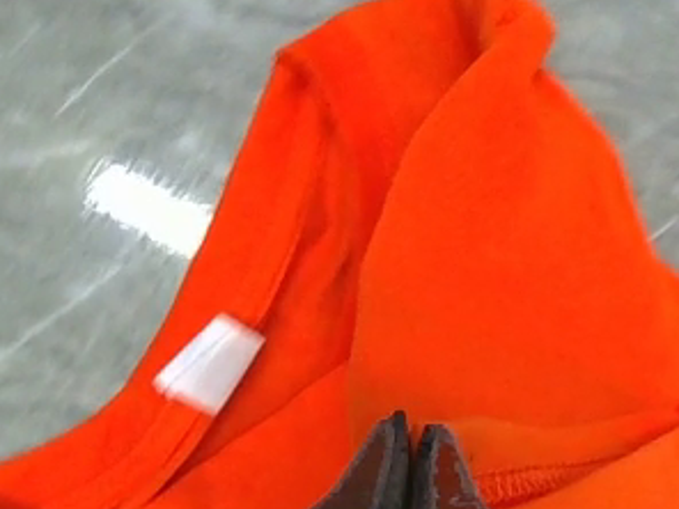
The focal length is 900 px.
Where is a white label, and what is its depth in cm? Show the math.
Position in the image: (207, 372)
Edges: (184, 399), (236, 321)
Span in the image = √((236 - 184)² + (399 - 321)²) = 94 px
Actual span ≈ 2.7 cm
Distance from the camera = focal length × actual span / span in the image = 900 × 2.7 / 94 = 25.9 cm
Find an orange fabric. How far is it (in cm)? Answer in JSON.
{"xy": [436, 253], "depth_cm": 26.8}
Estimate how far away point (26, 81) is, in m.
0.279
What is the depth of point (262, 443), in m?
0.283
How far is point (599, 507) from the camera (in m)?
0.271
